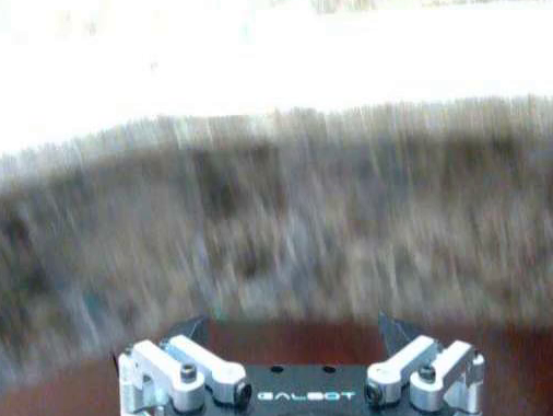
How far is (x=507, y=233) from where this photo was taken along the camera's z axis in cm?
36.2

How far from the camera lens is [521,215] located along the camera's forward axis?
13.87 inches

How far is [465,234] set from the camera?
14.49 inches

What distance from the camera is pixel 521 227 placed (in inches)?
14.07

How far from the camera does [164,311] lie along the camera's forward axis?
1.377 ft
